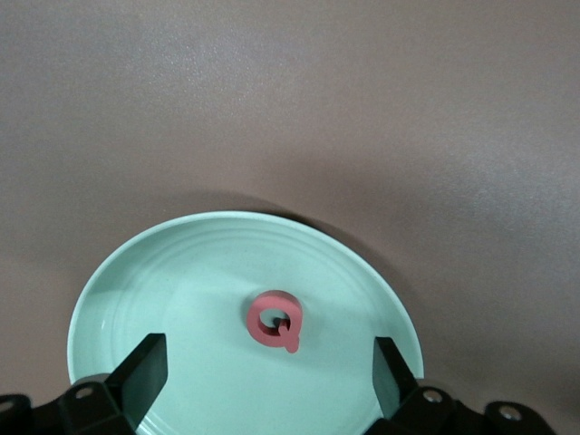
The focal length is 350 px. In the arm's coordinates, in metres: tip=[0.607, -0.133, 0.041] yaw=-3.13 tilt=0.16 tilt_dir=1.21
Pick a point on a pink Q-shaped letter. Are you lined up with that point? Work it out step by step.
Pink Q-shaped letter: pixel (283, 335)
Spot straight below the gripper: (279, 311)
Gap right in the image ≈ 0.002 m
Gap up in the image ≈ -0.013 m
Image right, in the arm's axes = (cos(yaw), sin(yaw)) = (cos(-3.13), sin(-3.13)) = (-1.000, -0.012)
Image up, in the arm's axes = (-sin(yaw), cos(yaw)) = (0.012, -1.000)
Move = gap right × image right + gap up × image up = 0.002 × (-1.000, -0.012) + (-0.013) × (0.012, -1.000) = (-0.002, 0.013) m
New position = tip + move = (0.607, -0.133) + (-0.002, 0.013) = (0.605, -0.120) m
Distance to move = √((-0.002)² + 0.013²) = 0.013 m
Lined up (within 0.02 m)? 0.013 < 0.02, so yes
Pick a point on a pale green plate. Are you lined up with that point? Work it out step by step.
Pale green plate: pixel (186, 278)
Spot straight below the gripper: (279, 311)
Gap right in the image ≈ -0.054 m
Gap up in the image ≈ 0.020 m
Image right, in the arm's axes = (cos(yaw), sin(yaw)) = (cos(-3.13), sin(-3.13)) = (-1.000, -0.012)
Image up, in the arm's axes = (-sin(yaw), cos(yaw)) = (0.012, -1.000)
Move = gap right × image right + gap up × image up = -0.054 × (-1.000, -0.012) + 0.020 × (0.012, -1.000) = (0.054, -0.019) m
New position = tip + move = (0.607, -0.133) + (0.054, -0.019) = (0.661, -0.152) m
Distance to move = √(0.054² + (-0.019)²) = 0.057 m
Lined up (within 0.02 m)? 0.057 ≥ 0.02, so no
